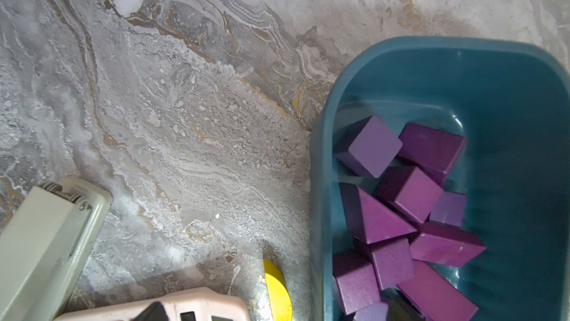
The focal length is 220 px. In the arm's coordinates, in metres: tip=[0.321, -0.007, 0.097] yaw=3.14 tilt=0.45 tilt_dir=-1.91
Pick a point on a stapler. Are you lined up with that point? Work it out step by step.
Stapler: at (20, 286)
Spot straight below the gripper: (260, 246)
Offset right in the image ≈ -0.132 m
Offset up in the image ≈ -0.001 m
Image right, in the arm's axes = (cos(yaw), sin(yaw)) = (cos(3.14), sin(3.14)) = (-1.000, 0.002)
Image up, in the arm's axes = (-sin(yaw), cos(yaw)) = (-0.002, -1.000)
Move = offset right × image right + offset up × image up = -0.132 × (-1.000, 0.002) + (-0.001) × (-0.002, -1.000) = (0.132, 0.001) m
Goal = tip + move = (0.321, -0.007) + (0.132, 0.001) = (0.453, -0.006) m
Length of the move = √(0.132² + 0.001²) = 0.132 m
Lined up (within 0.02 m)? 0.132 ≥ 0.02, so no
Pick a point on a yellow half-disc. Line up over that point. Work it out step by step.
Yellow half-disc: at (279, 294)
Spot straight below the gripper: (260, 246)
Offset right in the image ≈ 0.010 m
Offset up in the image ≈ -0.025 m
Image right, in the arm's axes = (cos(yaw), sin(yaw)) = (cos(3.14), sin(3.14)) = (-1.000, 0.002)
Image up, in the arm's axes = (-sin(yaw), cos(yaw)) = (-0.002, -1.000)
Move = offset right × image right + offset up × image up = 0.010 × (-1.000, 0.002) + (-0.025) × (-0.002, -1.000) = (-0.010, 0.025) m
Goal = tip + move = (0.321, -0.007) + (-0.010, 0.025) = (0.311, 0.018) m
Length of the move = √((-0.010)² + 0.025²) = 0.027 m
Already lined up (within 0.02 m)? 0.027 ≥ 0.02, so no
